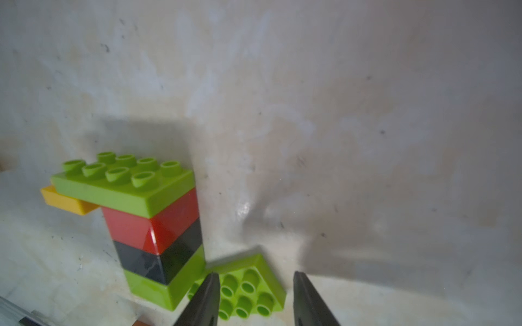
Q1. Shift the hand to face the yellow brick located at <69, 204>: how much over and up or down?
A. 4 inches left and 1 inch up
B. 4 inches left and 1 inch down
C. 4 inches right and 1 inch up
D. 4 inches right and 1 inch down
A1. A

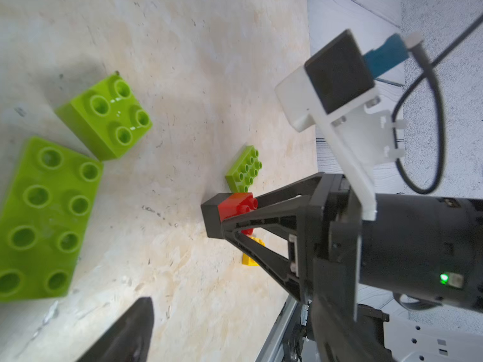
Q2. Shift the hand to face the long lime green brick located at <29, 261>: how much over and up or down?
A. 3 inches left and 1 inch up
B. 3 inches right and 1 inch down
C. 3 inches left and 1 inch down
D. 3 inches right and 1 inch up
A2. A

